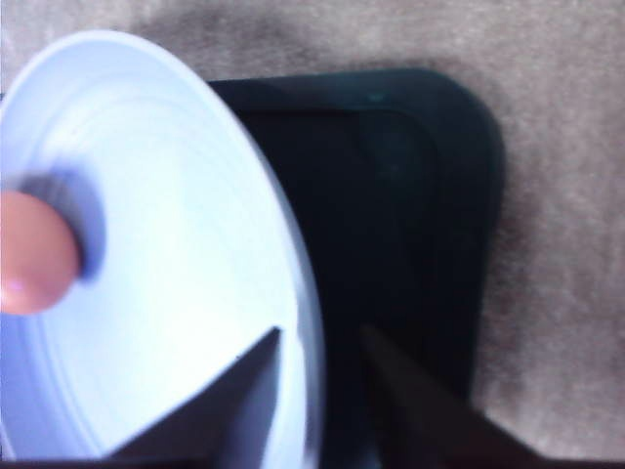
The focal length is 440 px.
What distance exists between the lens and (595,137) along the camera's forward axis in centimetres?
9.4

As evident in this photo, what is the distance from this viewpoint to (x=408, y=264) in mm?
114

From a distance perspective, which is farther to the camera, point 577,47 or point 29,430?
point 29,430

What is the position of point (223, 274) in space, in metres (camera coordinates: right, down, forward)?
(-0.031, 0.013, 0.140)

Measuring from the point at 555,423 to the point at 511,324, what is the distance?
0.080 feet

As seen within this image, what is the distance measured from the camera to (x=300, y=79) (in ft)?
0.404

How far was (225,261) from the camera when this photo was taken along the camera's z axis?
0.138 meters

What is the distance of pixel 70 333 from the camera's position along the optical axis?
0.662 feet

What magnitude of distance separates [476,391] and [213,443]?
0.072 meters

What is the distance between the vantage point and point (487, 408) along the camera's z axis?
4.40 inches

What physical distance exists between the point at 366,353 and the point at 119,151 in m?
0.114

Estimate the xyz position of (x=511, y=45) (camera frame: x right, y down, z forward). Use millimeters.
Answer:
(43, -42, 100)

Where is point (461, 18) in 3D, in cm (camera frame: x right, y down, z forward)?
(3.3, -5.1, 10.5)

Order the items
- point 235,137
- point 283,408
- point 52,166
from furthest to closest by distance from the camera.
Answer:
1. point 52,166
2. point 283,408
3. point 235,137

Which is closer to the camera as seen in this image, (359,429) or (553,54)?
(553,54)

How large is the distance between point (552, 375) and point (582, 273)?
0.99 inches

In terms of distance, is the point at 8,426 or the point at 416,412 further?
the point at 8,426

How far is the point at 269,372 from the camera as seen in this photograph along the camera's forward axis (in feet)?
0.321

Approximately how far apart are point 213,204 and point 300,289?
0.184 feet

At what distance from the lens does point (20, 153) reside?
0.593ft

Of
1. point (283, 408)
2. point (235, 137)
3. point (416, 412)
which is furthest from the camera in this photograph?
point (283, 408)

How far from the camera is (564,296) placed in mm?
100

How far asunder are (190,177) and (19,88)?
0.257 ft
